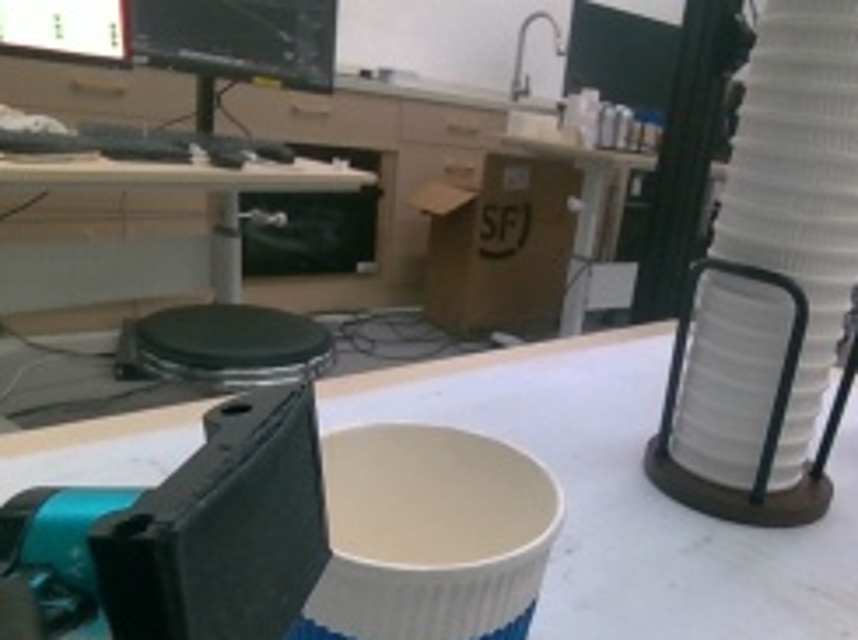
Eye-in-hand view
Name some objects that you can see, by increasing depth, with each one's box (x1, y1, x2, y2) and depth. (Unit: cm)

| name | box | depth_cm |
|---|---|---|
| black round stool | [133, 304, 333, 388] | 116.0 |
| black keyboard | [77, 122, 294, 164] | 154.3 |
| white desk | [504, 133, 655, 336] | 239.2 |
| cardboard box | [410, 154, 581, 336] | 268.2 |
| computer monitor | [564, 0, 683, 112] | 298.8 |

